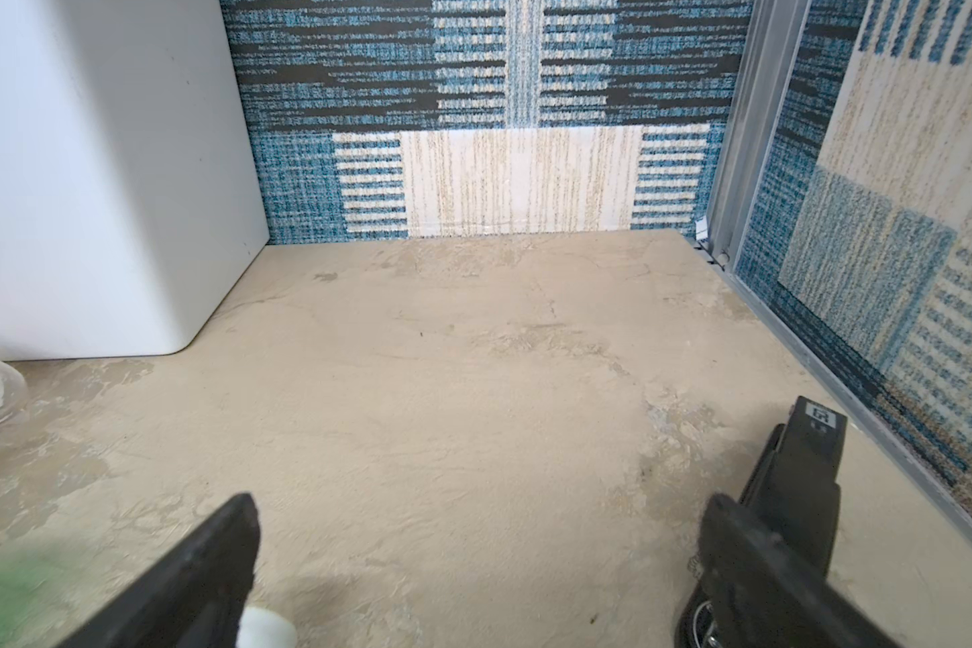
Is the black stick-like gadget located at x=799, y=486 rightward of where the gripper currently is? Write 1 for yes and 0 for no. 1
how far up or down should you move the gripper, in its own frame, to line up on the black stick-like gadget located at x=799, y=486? Move the gripper 62 mm down.
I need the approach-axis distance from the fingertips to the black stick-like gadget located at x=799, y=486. Around 60 mm forward.
